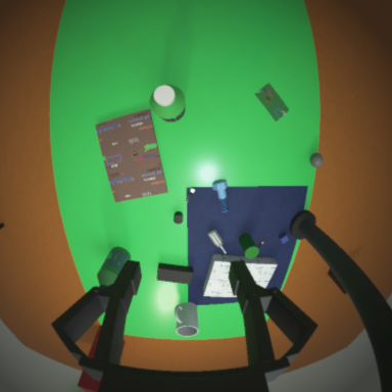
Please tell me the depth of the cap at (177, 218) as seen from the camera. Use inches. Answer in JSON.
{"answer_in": 17.5}

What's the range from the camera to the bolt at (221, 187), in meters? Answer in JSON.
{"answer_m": 0.420}

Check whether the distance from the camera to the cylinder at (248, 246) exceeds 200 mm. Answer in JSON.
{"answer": true}

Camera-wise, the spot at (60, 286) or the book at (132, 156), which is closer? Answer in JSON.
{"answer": "book at (132, 156)"}

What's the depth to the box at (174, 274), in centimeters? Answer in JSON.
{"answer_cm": 49.7}

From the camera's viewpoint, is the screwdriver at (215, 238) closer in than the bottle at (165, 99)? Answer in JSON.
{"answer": false}

